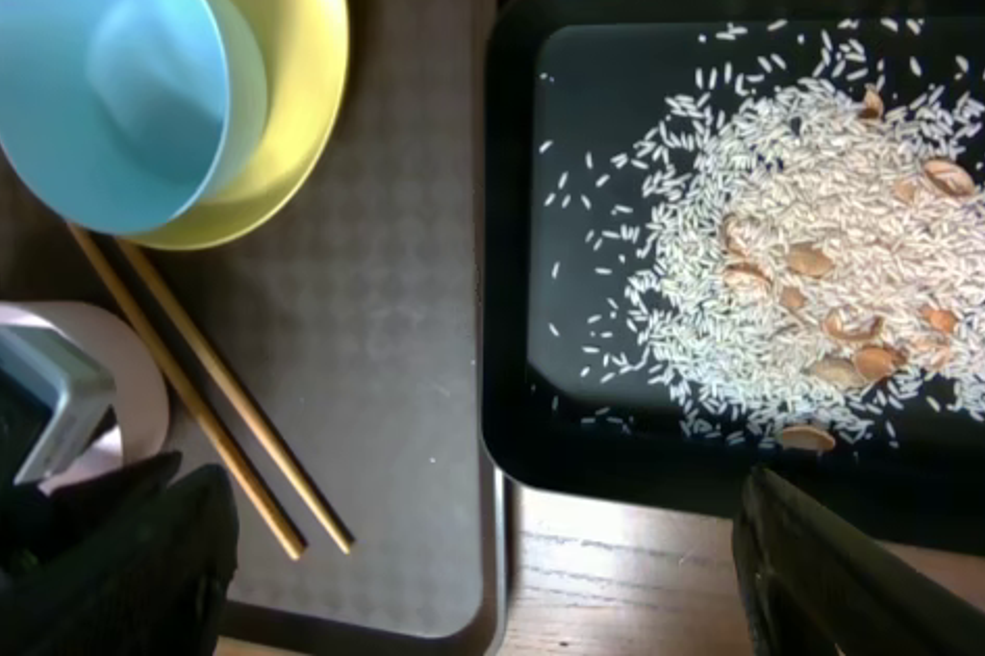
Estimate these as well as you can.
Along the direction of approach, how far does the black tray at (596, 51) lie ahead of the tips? roughly 19.9 cm
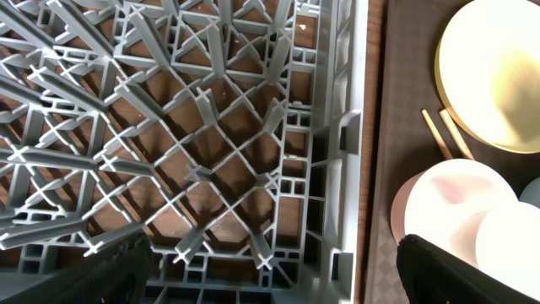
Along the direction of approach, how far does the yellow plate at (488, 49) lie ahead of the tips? roughly 27.3 cm
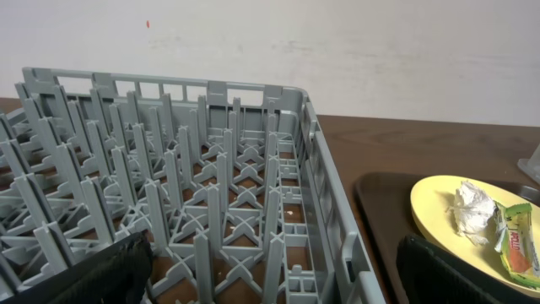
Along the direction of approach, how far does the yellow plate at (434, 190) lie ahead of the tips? roughly 25.5 cm
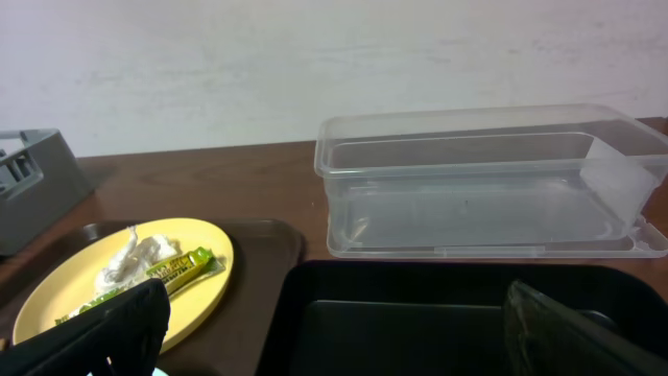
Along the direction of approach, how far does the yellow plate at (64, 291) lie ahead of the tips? roughly 17.8 cm
